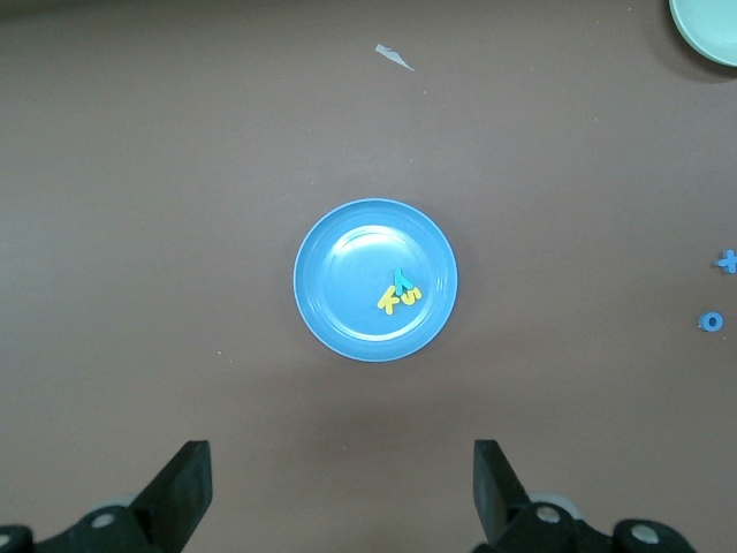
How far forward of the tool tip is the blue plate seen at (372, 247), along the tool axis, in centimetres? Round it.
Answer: 40
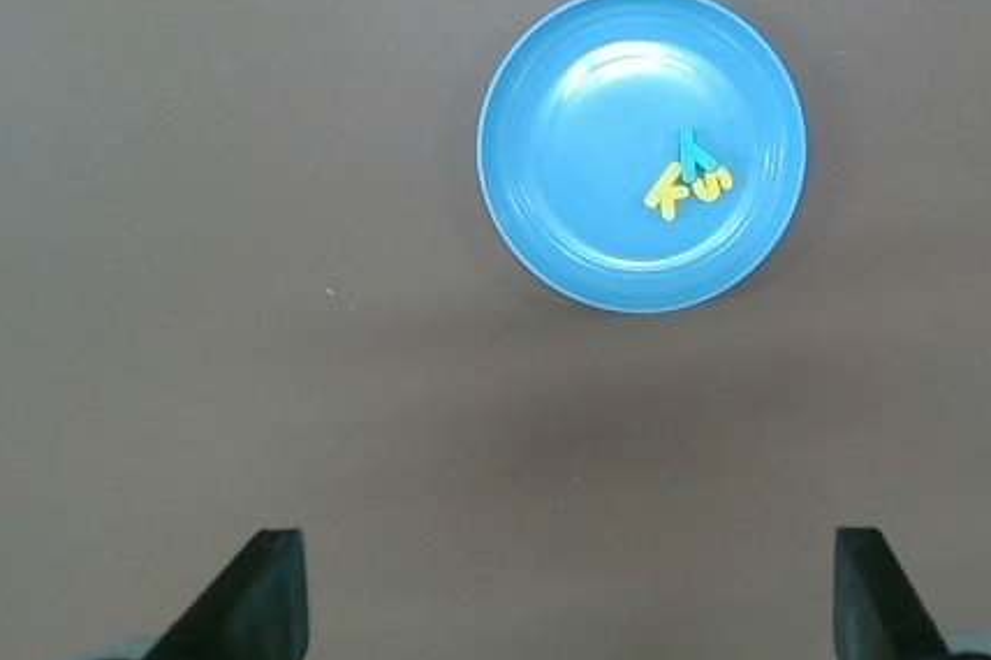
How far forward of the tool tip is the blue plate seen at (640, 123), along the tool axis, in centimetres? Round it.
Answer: 40
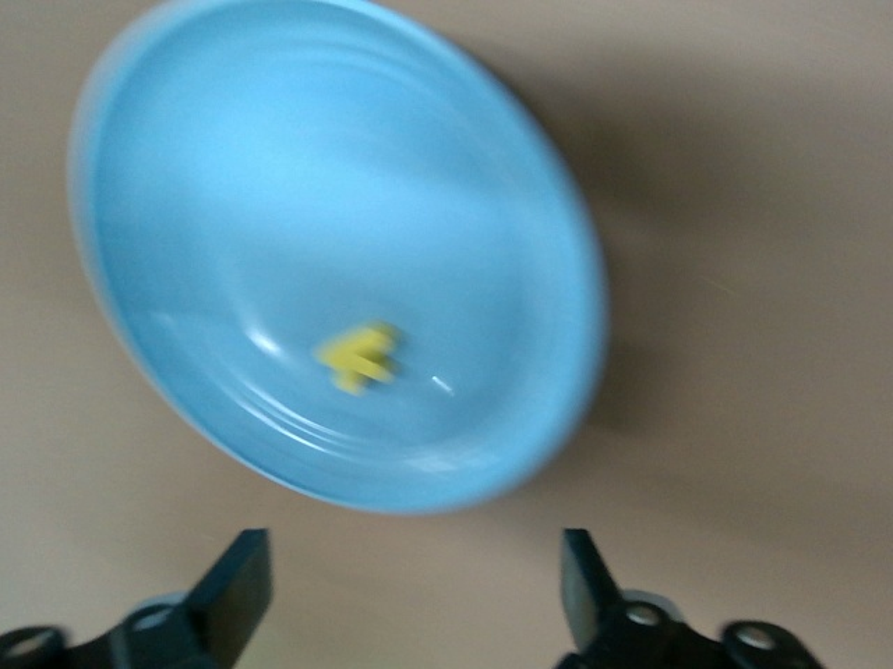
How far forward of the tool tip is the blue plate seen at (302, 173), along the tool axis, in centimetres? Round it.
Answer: 4
